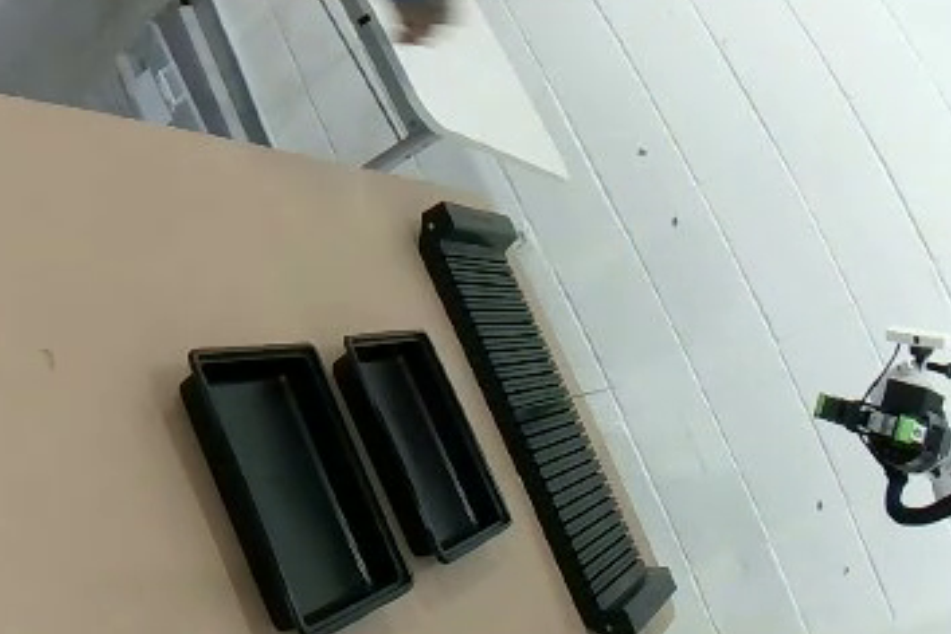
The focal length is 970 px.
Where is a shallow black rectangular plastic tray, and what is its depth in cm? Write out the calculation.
Position in the image: (312, 525)
Opposite edges: (238, 350), (350, 621)
Apparent span = √((350 − 238)² + (621 − 350)²) = 293 px
Physical span ≈ 18.6 cm
Distance = focal length × physical span ÷ apparent span = 970 × 18.6 ÷ 293 = 61.6 cm
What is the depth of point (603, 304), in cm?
207.9
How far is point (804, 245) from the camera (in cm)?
184.9
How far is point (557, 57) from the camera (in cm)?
207.5
